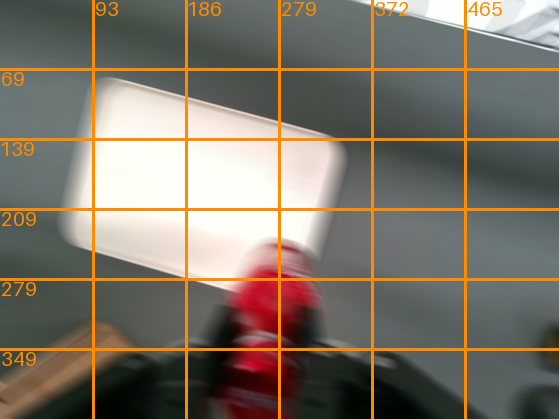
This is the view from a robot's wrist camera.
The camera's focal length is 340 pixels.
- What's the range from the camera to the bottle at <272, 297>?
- roughly 164 mm
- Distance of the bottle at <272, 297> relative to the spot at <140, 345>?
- roughly 475 mm
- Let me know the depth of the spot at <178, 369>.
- roughly 101 mm
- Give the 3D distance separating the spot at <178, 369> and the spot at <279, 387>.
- roughly 37 mm
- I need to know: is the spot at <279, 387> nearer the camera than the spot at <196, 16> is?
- yes
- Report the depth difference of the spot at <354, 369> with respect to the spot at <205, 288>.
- roughly -427 mm
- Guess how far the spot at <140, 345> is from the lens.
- roughly 541 mm
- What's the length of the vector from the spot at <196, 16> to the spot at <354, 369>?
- roughly 546 mm
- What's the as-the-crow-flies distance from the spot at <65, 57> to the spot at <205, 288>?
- roughly 419 mm
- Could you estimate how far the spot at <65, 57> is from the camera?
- roughly 513 mm
